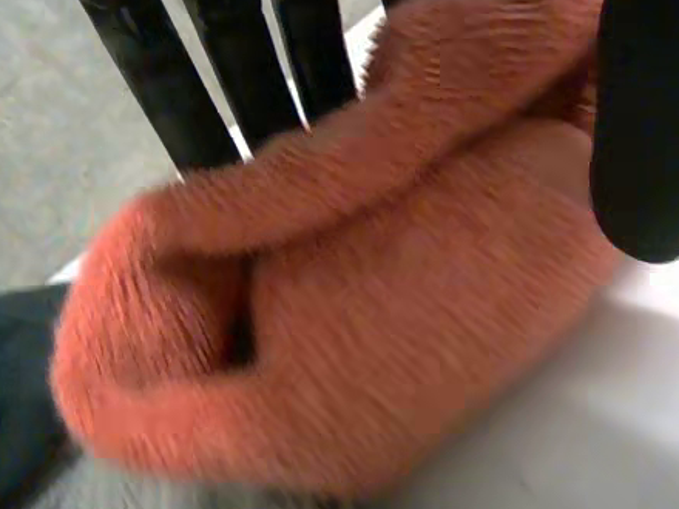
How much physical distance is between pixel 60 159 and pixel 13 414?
0.40 meters

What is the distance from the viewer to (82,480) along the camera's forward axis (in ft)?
0.58

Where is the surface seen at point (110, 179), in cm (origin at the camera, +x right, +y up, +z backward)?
(-20.9, 7.0, -57.0)

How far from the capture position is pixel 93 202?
0.57 meters

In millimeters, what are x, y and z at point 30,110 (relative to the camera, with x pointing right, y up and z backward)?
(-263, 124, -531)

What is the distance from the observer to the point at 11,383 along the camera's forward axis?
210 mm

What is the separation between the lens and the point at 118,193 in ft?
1.89

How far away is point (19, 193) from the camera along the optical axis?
0.54 metres

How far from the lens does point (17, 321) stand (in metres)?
0.23

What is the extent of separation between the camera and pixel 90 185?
1.848 ft

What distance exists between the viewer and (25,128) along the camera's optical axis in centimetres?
53.2

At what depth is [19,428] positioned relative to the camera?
0.20 meters

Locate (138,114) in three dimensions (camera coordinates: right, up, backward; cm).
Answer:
(-18.6, 13.0, -57.1)

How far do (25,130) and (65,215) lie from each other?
3.12 inches
